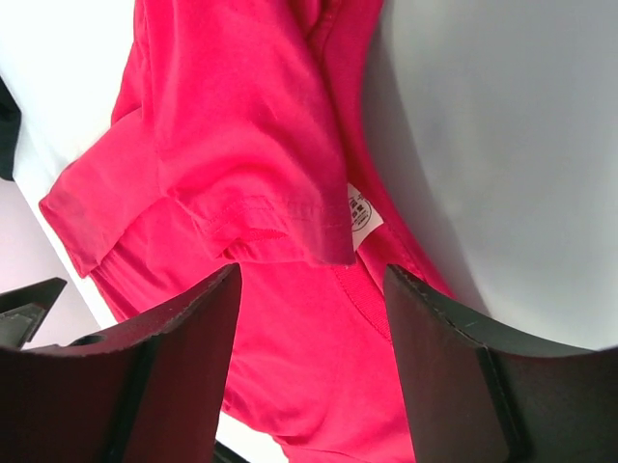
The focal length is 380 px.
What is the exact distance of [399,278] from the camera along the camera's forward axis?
12.8cm

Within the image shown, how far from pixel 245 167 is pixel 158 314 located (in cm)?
8.1

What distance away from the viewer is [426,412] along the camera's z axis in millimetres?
99

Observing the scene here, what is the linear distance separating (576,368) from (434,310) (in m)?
0.05

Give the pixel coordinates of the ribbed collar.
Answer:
(367, 300)

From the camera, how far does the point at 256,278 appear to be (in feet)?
0.72

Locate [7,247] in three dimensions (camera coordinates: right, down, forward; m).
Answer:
(-0.514, 0.024, 0.617)

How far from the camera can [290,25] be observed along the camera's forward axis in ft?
0.40

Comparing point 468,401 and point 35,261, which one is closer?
point 468,401

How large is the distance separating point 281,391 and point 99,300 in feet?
1.46

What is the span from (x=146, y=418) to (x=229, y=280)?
66 mm

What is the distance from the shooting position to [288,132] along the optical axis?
0.444ft

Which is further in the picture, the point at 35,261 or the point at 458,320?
the point at 35,261

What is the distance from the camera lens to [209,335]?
0.10 m

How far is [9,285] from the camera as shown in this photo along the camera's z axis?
2.097 feet

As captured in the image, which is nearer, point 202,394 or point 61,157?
point 202,394

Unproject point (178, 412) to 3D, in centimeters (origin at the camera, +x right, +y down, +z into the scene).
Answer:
(-3.1, 4.1, 8.4)

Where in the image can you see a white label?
[360,213]

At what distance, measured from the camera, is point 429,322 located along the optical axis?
0.313ft
